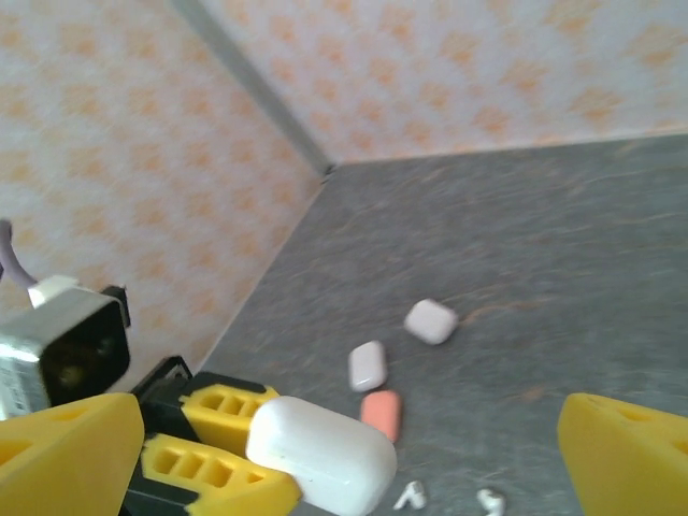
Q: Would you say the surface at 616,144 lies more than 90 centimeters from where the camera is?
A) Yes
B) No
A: B)
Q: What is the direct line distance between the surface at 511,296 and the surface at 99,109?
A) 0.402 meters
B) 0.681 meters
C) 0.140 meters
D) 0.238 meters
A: B)
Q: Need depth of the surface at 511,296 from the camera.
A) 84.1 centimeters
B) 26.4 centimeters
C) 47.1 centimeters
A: C)
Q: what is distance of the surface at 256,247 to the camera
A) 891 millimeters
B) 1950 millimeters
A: A)
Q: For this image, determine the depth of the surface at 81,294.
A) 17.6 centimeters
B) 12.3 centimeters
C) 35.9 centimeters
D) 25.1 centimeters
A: A)
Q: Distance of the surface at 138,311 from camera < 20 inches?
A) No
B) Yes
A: A)
